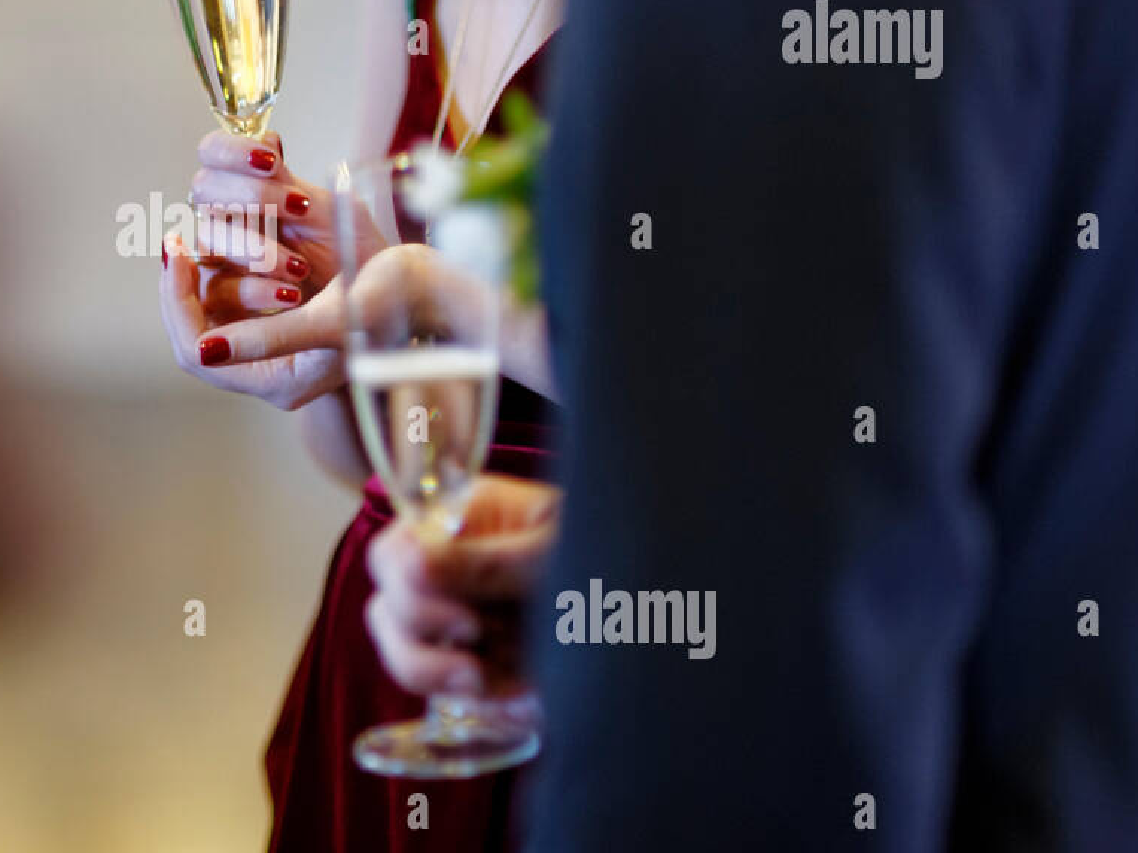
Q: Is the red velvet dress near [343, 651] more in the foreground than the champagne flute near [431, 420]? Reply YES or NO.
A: NO.
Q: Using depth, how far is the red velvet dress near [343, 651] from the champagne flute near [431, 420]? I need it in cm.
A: 31.8 cm.
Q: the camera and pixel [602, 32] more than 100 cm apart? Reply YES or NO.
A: NO.
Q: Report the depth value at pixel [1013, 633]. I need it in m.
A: 0.841 m.
